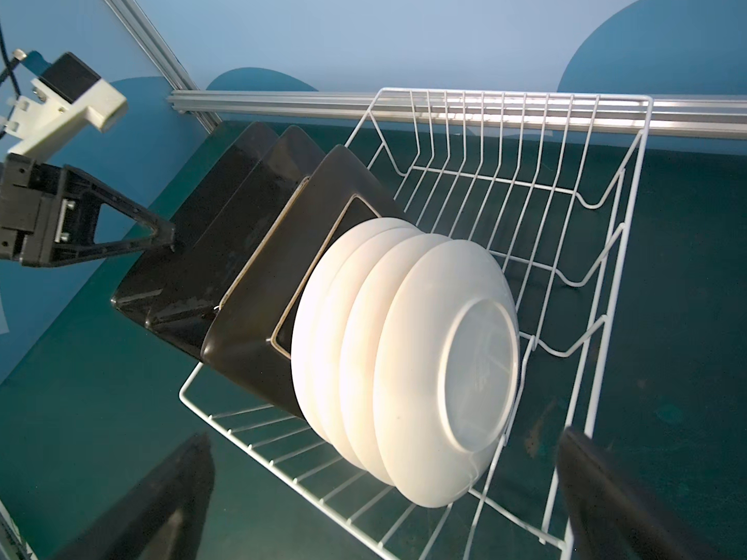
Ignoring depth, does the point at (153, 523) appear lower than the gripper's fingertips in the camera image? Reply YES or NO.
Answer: YES.
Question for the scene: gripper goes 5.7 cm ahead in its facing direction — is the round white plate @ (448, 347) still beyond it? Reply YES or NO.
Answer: YES
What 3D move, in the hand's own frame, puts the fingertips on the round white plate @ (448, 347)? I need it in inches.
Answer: Move the gripper 2.1 in to the right, 3.3 in down and 5.1 in forward.
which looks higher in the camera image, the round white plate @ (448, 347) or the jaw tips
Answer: In the camera image, the round white plate @ (448, 347) appears higher than the jaw tips.
